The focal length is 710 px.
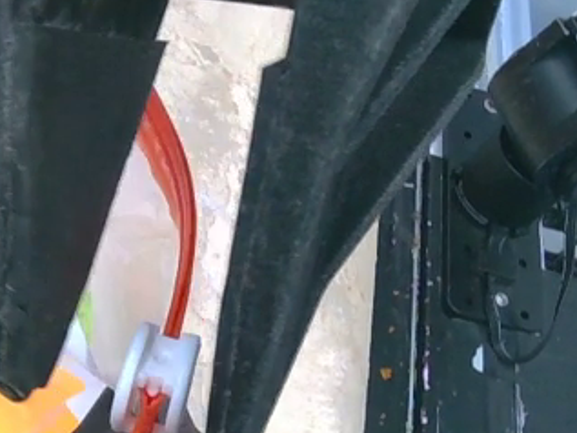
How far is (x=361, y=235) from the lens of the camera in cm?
10.8

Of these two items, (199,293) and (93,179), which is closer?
(93,179)

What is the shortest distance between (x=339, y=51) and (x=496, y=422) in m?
0.43

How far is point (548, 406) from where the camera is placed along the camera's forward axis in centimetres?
47.0

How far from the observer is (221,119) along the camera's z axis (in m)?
0.52

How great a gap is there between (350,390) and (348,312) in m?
0.05

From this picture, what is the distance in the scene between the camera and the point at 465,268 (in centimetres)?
50.3

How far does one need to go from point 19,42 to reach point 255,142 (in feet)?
0.09

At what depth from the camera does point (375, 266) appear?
495 mm

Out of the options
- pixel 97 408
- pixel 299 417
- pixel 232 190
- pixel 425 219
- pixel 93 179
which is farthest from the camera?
pixel 425 219

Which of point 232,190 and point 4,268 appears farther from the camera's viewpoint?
point 232,190

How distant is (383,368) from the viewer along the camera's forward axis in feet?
1.50

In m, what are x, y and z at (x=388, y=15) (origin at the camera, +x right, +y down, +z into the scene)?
(0.009, -0.019, 0.071)

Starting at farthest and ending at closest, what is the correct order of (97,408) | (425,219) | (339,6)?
1. (425,219)
2. (97,408)
3. (339,6)

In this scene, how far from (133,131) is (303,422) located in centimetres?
34.7

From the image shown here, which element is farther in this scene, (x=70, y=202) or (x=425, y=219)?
(x=425, y=219)

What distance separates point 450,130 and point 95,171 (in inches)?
19.49

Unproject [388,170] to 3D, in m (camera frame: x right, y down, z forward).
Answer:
(0.015, -0.007, 0.111)

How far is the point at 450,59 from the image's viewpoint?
120 millimetres

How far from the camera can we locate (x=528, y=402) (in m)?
0.47

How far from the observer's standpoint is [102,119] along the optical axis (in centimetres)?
9.4

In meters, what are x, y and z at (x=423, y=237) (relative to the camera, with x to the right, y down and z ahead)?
(0.094, 0.016, 0.522)

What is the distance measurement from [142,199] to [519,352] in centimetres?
26.7
